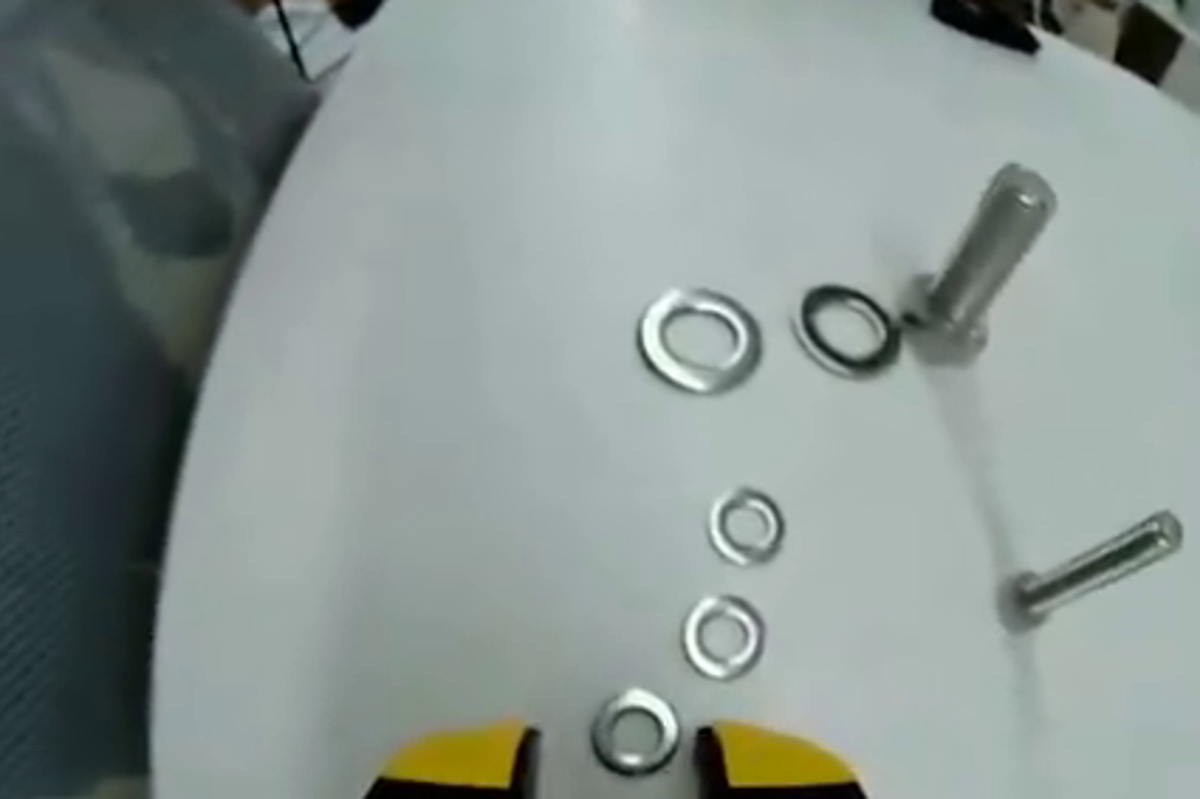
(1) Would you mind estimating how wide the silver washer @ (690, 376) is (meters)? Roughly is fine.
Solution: 0.03 m or so.
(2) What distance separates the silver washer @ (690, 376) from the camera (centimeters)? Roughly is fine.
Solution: Roughly 16 cm from the viewpoint.
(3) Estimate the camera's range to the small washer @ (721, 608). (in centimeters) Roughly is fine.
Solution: 13 cm, roughly.
